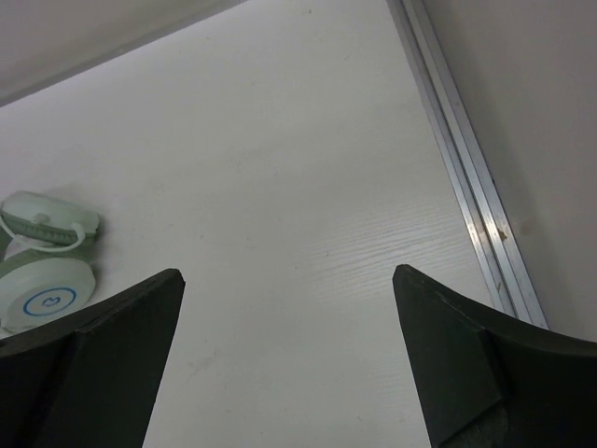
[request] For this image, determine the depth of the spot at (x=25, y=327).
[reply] 42.6cm
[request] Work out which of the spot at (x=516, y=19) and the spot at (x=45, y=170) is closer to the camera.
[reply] The spot at (x=516, y=19)
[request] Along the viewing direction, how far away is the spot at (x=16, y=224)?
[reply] 40.2cm
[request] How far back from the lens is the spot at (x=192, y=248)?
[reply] 43.6cm
